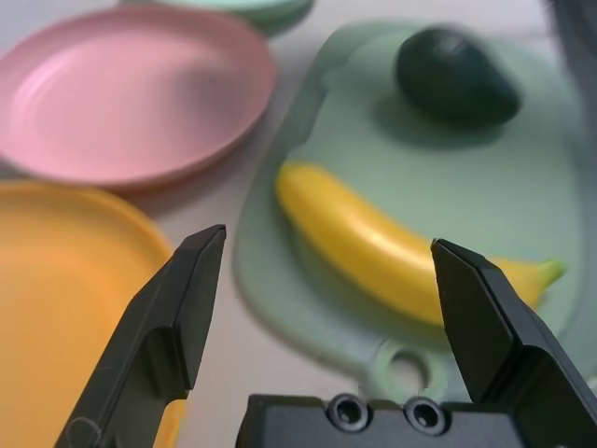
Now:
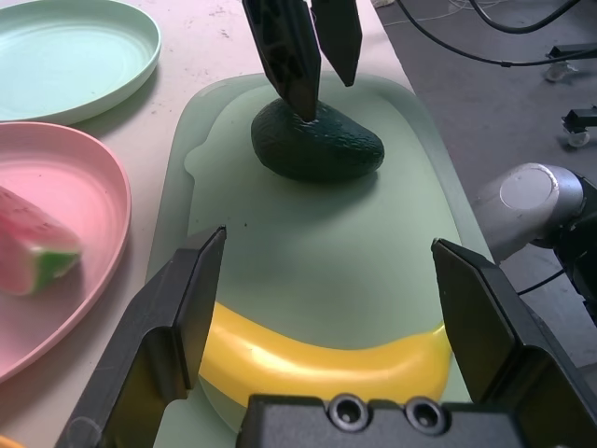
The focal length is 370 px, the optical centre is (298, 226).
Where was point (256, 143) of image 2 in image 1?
[398, 66]
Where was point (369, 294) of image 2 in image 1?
[470, 230]
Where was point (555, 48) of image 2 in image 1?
out of view
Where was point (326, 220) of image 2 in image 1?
[444, 157]
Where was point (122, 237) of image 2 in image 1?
[260, 113]
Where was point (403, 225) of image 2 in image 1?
[523, 181]
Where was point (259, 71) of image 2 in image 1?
[409, 16]
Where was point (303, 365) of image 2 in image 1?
[399, 248]
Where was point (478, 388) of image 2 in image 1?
on the gripper
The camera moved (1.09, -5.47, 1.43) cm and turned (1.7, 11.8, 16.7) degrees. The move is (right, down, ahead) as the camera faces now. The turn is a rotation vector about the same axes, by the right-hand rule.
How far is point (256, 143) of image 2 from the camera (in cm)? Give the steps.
Same point in image 1: (398, 66)
Lens distortion: small
With the camera's turn undone = (398, 66) rotated by (-1.7, -11.8, -16.7) degrees = (273, 72)
Parallax in y = 72 − 143 = -71 px
Pixels from centre = 72 − 226 = -154 px
Depth = (focal length × move down − pixels from centre × move ahead) / parallax = (370 × (-5.47) − (-154) × 1.43) / (-71) = (-2023.9 − (-220.22)) / (-71) = -1803.68 / (-71) = 25.4 cm
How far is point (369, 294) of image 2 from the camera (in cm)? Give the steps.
Same point in image 1: (470, 230)
Lens distortion: small
With the camera's turn undone = (470, 230) rotated by (-1.7, -11.8, -16.7) degrees = (381, 205)
Parallax in y = 205 − 294 = -89 px
Pixels from centre = 205 − 226 = -21 px
Depth = (focal length × move down − pixels from centre × move ahead) / parallax = (370 × (-5.47) − (-21) × 1.43) / (-89) = (-2023.9 − (-30.03)) / (-89) = -1993.87 / (-89) = 22.4 cm
